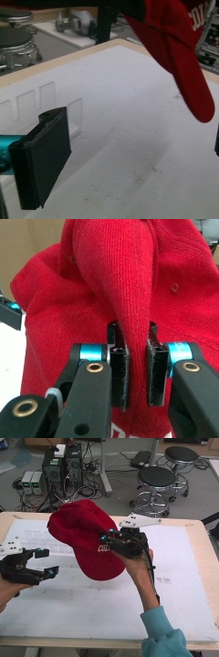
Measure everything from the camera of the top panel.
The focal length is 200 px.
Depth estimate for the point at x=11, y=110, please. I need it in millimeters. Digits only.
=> 287
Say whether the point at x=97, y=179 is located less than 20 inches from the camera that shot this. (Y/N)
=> Y
